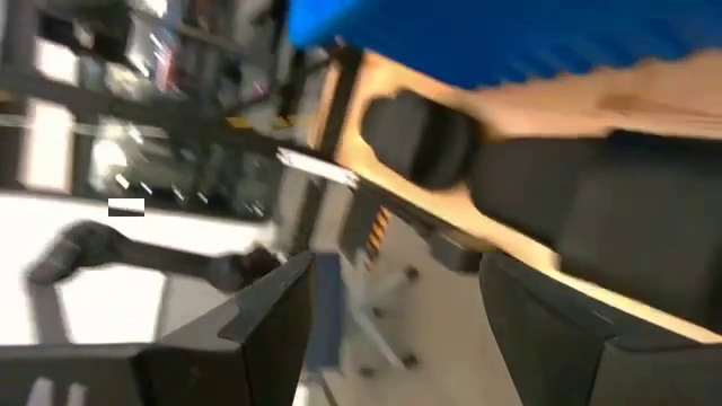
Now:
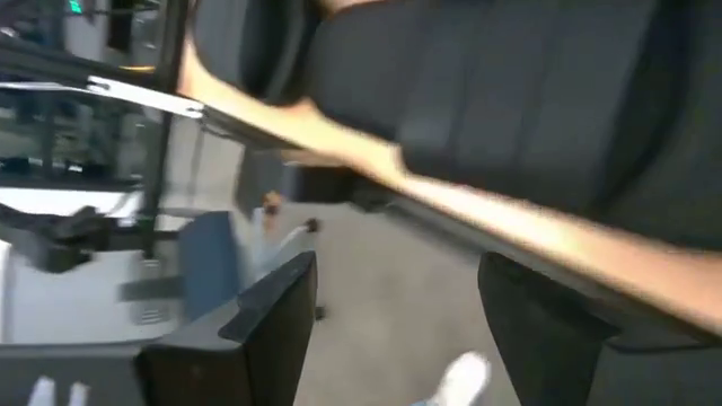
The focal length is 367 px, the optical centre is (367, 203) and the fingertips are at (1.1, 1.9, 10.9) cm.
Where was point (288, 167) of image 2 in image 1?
[457, 246]
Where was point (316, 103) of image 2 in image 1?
[473, 199]
